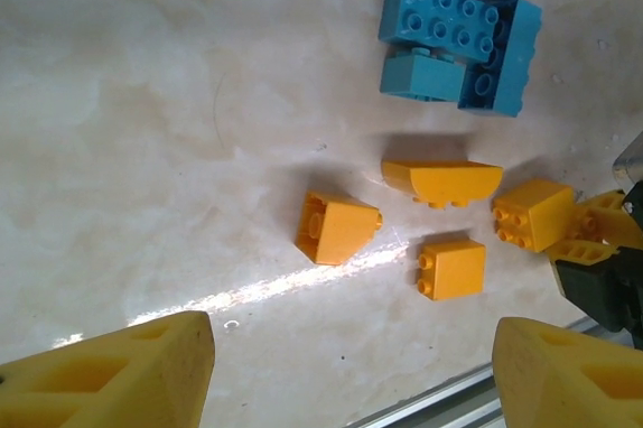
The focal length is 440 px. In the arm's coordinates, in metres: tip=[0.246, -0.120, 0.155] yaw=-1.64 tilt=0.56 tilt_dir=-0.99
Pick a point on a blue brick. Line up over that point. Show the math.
Blue brick: pixel (427, 15)
Where the gripper would land: (225, 210)
Offset right in the picture ≈ 0.102 m
Offset up in the picture ≈ 0.100 m
Picture right, in the arm's axes = (cos(yaw), sin(yaw)) = (cos(-1.64), sin(-1.64)) = (-0.069, -0.998)
Picture up, in the arm's axes = (-sin(yaw), cos(yaw)) = (0.998, -0.069)
Move = offset right × picture right + offset up × picture up = 0.102 × (-0.069, -0.998) + 0.100 × (0.998, -0.069) = (0.093, -0.109) m
Target = tip + move = (0.246, -0.120) + (0.093, -0.109) = (0.339, -0.229) m
Length of the move = √(0.093² + (-0.109)²) = 0.143 m
Lined up already (within 0.02 m)? 0.143 ≥ 0.02, so no
